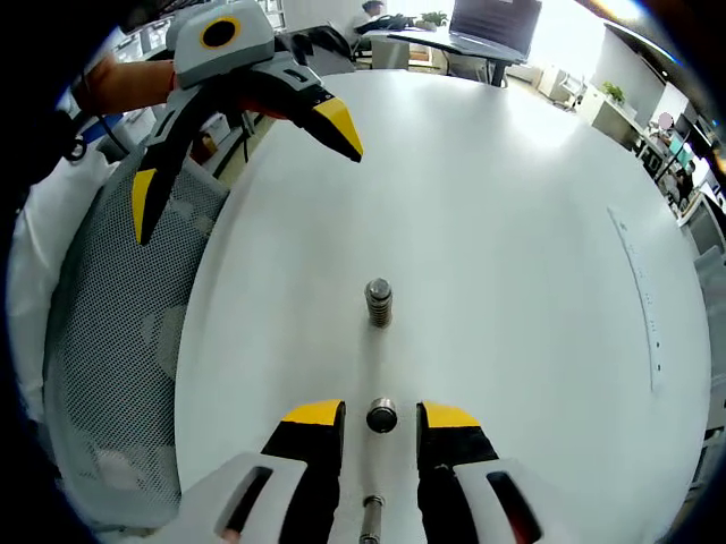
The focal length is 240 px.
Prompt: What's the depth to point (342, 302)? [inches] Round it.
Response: 8in

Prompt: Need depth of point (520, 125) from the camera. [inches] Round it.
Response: 12in

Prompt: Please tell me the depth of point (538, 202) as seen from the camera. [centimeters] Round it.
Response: 23cm

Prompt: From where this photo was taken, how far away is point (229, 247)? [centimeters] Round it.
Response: 22cm

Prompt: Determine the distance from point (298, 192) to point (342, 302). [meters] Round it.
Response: 0.14m

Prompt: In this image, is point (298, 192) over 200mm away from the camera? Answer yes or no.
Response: yes

